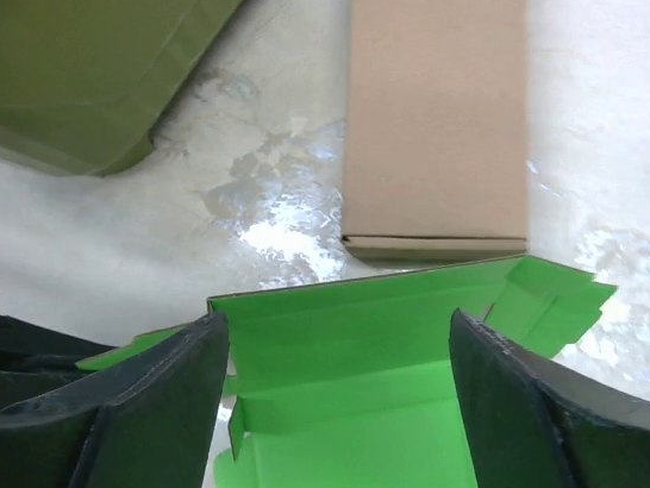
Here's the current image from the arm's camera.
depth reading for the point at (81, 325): 12.2 in
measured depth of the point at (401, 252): 9.9 in
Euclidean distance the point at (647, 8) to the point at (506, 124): 5.6 in
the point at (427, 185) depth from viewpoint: 9.2 in
